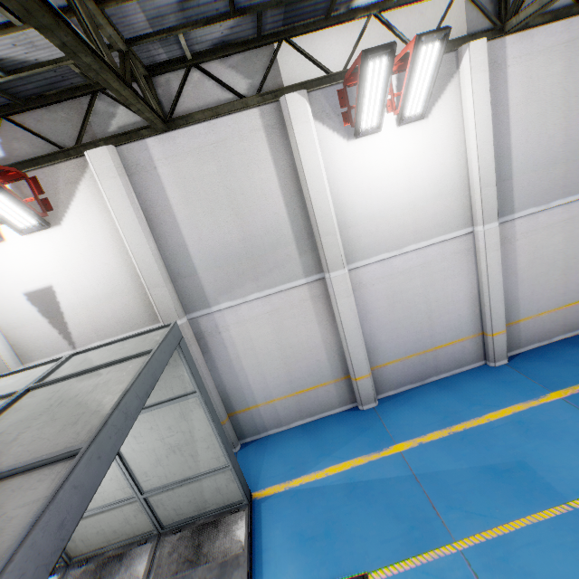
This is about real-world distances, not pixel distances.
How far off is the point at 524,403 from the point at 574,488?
213 centimetres

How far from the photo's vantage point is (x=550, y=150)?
7.07m

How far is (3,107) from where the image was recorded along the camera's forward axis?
18.2ft

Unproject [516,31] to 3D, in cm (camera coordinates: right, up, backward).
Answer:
(489, 557, -624)

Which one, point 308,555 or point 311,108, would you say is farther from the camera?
point 311,108

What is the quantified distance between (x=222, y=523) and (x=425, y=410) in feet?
18.0

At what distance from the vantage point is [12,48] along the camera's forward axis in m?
4.25

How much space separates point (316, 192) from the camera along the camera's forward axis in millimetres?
6445

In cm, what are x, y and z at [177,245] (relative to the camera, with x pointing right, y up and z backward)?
(-255, 100, -662)

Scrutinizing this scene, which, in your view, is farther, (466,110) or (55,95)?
(466,110)

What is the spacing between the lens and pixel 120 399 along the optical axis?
314cm

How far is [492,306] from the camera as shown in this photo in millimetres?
7770

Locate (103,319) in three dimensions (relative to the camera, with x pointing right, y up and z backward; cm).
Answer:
(-441, -72, -686)

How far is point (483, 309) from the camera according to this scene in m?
7.94

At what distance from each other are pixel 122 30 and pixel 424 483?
9.72 meters

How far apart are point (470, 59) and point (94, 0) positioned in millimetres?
6881

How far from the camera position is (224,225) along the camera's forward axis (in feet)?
21.7

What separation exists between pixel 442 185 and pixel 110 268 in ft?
26.3

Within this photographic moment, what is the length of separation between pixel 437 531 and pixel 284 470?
3360mm

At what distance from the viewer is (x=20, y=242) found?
6215mm
